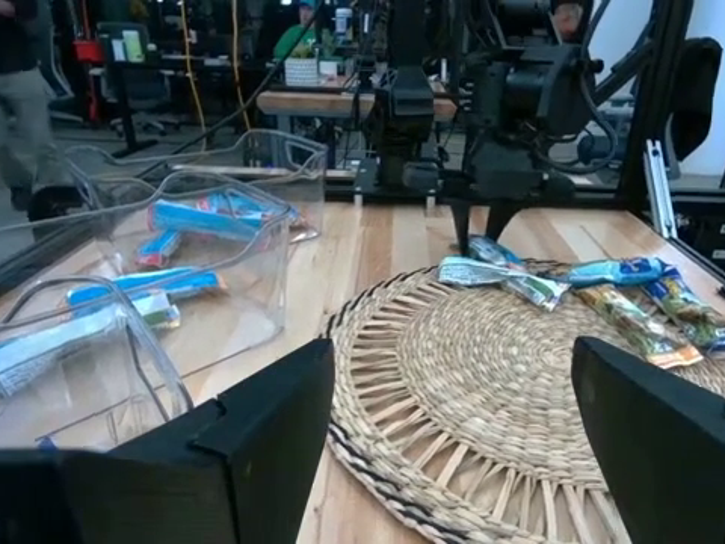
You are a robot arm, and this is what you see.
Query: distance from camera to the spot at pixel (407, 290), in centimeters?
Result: 47.1 cm
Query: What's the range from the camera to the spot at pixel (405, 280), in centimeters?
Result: 49.1 cm
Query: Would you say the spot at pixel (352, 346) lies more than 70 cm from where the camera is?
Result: no
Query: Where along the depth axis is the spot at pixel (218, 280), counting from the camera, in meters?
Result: 0.480 m
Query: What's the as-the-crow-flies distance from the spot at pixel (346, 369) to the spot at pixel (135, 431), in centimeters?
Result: 14.0 cm
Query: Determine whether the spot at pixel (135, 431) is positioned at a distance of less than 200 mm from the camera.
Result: no
